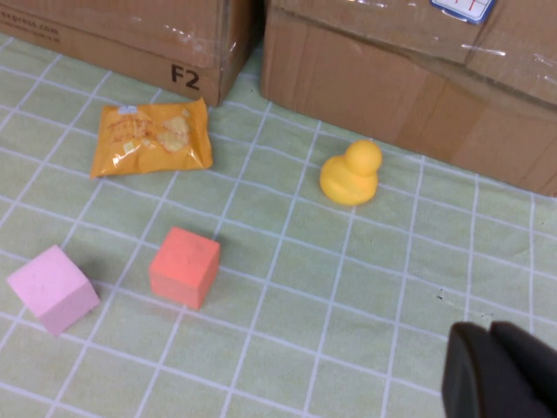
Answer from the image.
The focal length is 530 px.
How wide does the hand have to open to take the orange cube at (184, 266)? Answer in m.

about 0.044 m

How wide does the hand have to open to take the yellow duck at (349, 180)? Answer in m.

about 0.043 m

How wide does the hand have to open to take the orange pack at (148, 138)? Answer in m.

about 0.054 m

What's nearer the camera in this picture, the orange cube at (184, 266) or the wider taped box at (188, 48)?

the orange cube

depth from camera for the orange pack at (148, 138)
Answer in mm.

about 403 mm

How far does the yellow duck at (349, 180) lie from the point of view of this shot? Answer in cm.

about 41.1 cm

